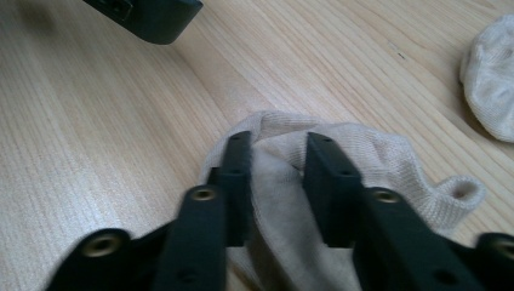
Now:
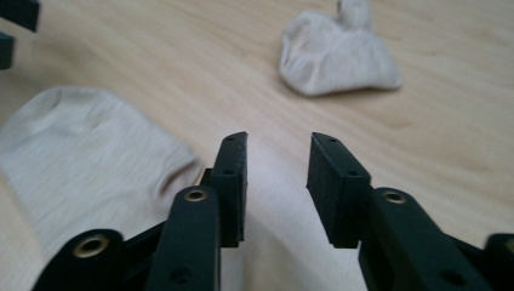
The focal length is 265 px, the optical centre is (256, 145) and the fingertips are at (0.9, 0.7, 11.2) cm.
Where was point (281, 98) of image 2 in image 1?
[458, 133]
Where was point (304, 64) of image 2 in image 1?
[509, 96]
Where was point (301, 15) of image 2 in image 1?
[504, 19]
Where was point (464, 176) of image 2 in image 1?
out of view
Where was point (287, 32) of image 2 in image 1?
[487, 42]
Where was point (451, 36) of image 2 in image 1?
out of view
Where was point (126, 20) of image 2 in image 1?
out of view
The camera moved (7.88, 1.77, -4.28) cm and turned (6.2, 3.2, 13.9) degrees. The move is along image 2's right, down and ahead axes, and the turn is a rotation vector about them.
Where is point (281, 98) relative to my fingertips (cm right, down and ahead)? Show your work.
Same point in image 1: (458, 133)
Lens distortion: small
Corrected for the turn = (458, 133) rotated by (-6.2, -3.2, -13.9) degrees = (429, 117)
Shift in x = 429 − 281 = 148 px
Pixels from centre = 429 − 256 = 173 px
Depth = (focal length × move right − pixels from centre × move ahead) / shift = (265 × 7.88 − 173 × (-4.28)) / 148 = (2088.2 − (-740.44)) / 148 = 2828.64 / 148 = 19.1 cm
Right of the camera = (x − centre x) × depth / focal length = (281 − 256) × 19.1 / 265 = 1.8 cm
Down from the camera = (y − centre y) × depth / focal length = (98 − 145) × 19.1 / 265 = -3.4 cm
Offset = (right, down, depth) − fingertips = (1.8, -3.4, 19.1) − (0.9, 0.7, 11.2) = (0.9, -4.1, 7.9) cm
Between the fingers? no
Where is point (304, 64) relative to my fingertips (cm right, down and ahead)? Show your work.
Same point in image 1: (509, 96)
Lens distortion: small
Corrected for the turn = (509, 96) rotated by (-6.2, -3.2, -13.9) degrees = (462, 73)
Shift in x = 462 − 304 = 158 px
Pixels from centre = 462 − 256 = 206 px
Depth = (focal length × move right − pixels from centre × move ahead) / shift = (265 × 7.88 − 206 × (-4.28)) / 158 = (2088.2 − (-881.68)) / 158 = 2969.88 / 158 = 18.8 cm
Right of the camera = (x − centre x) × depth / focal length = (304 − 256) × 18.8 / 265 = 3.4 cm
Down from the camera = (y − centre y) × depth / focal length = (64 − 145) × 18.8 / 265 = -5.7 cm
Offset = (right, down, depth) − fingertips = (3.4, -5.7, 18.8) − (0.9, 0.7, 11.2) = (2.5, -6.4, 7.6) cm
Between the fingers? no
